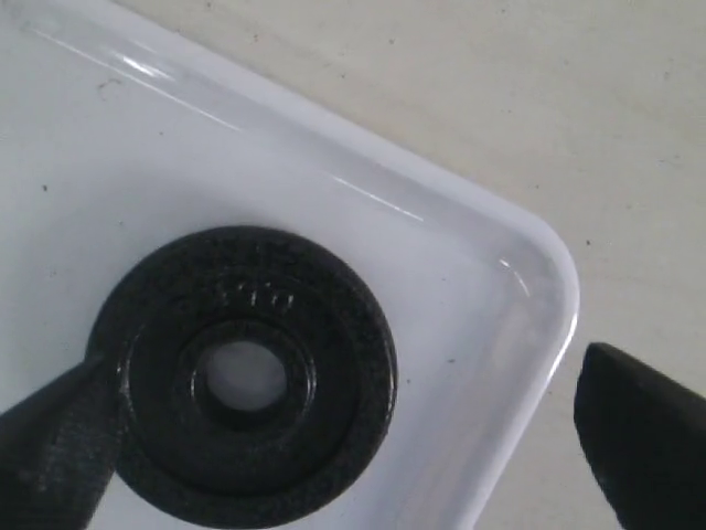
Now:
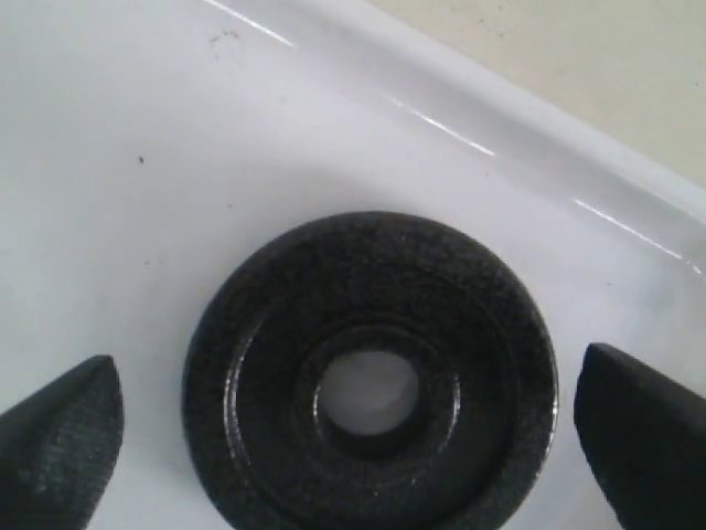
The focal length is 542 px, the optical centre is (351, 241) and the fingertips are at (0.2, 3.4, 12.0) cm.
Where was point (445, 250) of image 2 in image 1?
[292, 256]
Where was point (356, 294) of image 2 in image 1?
[223, 295]
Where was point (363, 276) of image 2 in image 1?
[228, 280]
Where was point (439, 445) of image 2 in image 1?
[297, 416]
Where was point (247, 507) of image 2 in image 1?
[141, 471]
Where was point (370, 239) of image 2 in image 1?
[229, 250]
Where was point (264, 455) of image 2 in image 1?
[151, 428]
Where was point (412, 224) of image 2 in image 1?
[265, 237]
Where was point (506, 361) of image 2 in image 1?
[349, 345]
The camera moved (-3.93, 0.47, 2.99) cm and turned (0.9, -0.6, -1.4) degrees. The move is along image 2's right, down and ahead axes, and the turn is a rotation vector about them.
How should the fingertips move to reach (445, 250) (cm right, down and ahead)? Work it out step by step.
Match in image 1: (292, 256)
Lens distortion: small
With the camera's turn undone = (292, 256) rotated by (-0.9, 0.6, 1.4) degrees = (297, 263)
Shift in x = 297 - 445 = -148 px
Pixels from centre = 297 - 351 = -54 px
Depth = (focal length * move right - pixels from centre * move ahead) / shift = (542 * (-3.93) - (-54) * 2.99) / (-148) = (-2130.06 - (-161.46)) / (-148) = -1968.6 / (-148) = 13.3 cm
Right of the camera = (x - centre x) * depth / focal length = (445 - 351) * 13.3 / 542 = 2.3 cm
Down from the camera = (y - centre y) * depth / focal length = (250 - 241) * 13.3 / 542 = 0.2 cm
Offset = (right, down, depth) - fingertips = (2.3, 0.2, 13.3) - (0.2, 3.4, 12.0) = (2.1, -3.2, 1.3) cm
Between the fingers? no
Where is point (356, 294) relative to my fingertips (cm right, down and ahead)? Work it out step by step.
Match in image 1: (223, 295)
Lens distortion: small
With the camera's turn undone = (223, 295) rotated by (-0.9, 0.6, 1.4) degrees = (227, 300)
Shift in x = 227 - 356 = -129 px
Pixels from centre = 227 - 351 = -124 px
Depth = (focal length * move right - pixels from centre * move ahead) / shift = (542 * (-3.93) - (-124) * 2.99) / (-129) = (-2130.06 - (-370.76)) / (-129) = -1759.3 / (-129) = 13.6 cm
Right of the camera = (x - centre x) * depth / focal length = (356 - 351) * 13.6 / 542 = 0.1 cm
Down from the camera = (y - centre y) * depth / focal length = (294 - 241) * 13.6 / 542 = 1.3 cm
Offset = (right, down, depth) - fingertips = (0.1, 1.3, 13.6) - (0.2, 3.4, 12.0) = (-0.1, -2.1, 1.6) cm
Between the fingers? no
